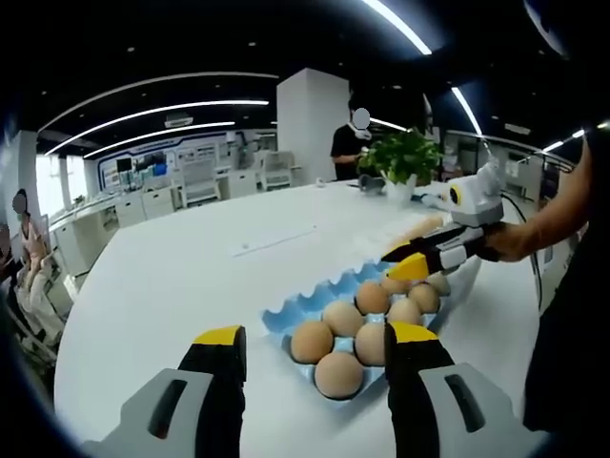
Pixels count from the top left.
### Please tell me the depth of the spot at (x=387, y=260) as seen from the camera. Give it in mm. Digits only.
283

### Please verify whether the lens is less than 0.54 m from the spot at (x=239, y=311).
Yes

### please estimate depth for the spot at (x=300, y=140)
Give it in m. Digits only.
3.224

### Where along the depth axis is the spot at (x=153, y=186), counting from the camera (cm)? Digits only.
189.8

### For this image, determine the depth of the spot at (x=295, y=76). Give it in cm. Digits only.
288.2

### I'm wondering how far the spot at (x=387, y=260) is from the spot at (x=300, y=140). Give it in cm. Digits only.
336.2

